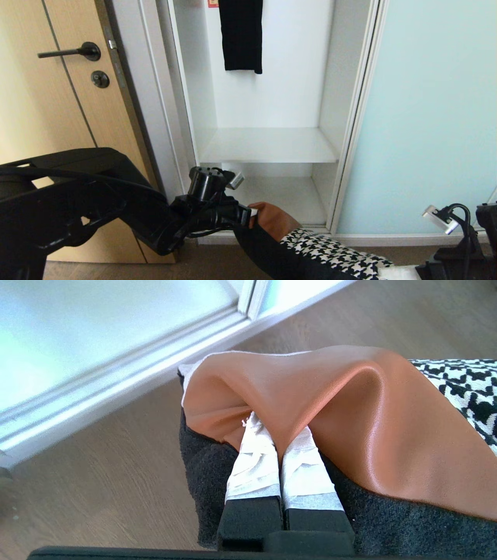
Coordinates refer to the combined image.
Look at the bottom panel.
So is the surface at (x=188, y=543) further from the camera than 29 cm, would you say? yes
